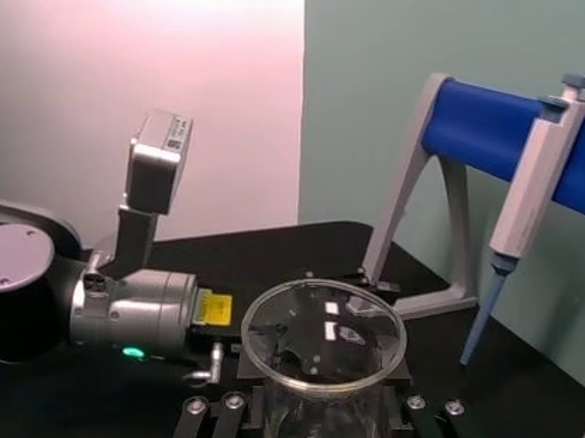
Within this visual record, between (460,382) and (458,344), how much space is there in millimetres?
66

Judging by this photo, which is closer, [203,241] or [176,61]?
[203,241]

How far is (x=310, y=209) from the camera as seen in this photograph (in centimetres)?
113.3

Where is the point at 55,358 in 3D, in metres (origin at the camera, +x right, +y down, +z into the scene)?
(-0.224, 0.132, 0.533)

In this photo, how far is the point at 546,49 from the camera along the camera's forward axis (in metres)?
0.523

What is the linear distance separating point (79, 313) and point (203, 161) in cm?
77.1

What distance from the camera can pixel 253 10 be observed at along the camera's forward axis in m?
1.006

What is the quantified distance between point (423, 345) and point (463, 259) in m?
0.119

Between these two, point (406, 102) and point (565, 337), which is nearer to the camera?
point (565, 337)

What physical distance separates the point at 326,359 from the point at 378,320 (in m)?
0.022

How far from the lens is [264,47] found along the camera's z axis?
1041 millimetres

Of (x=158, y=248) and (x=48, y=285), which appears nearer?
(x=48, y=285)

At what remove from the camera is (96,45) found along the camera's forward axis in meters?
0.962

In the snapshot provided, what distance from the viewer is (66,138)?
1.015m

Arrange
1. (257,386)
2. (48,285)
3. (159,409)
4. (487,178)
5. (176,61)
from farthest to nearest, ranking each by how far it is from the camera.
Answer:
(176,61)
(487,178)
(159,409)
(48,285)
(257,386)

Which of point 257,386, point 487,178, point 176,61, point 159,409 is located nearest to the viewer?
point 257,386

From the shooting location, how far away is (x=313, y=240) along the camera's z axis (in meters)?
0.803

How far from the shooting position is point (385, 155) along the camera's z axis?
2.720 feet

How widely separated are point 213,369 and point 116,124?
0.777m

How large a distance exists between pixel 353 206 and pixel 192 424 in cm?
81.9

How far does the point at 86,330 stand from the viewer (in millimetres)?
357

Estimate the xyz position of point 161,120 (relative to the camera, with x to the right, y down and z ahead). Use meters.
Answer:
(-0.067, -0.051, 0.282)

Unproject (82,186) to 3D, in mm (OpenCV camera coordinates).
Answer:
(-401, -63, 1060)
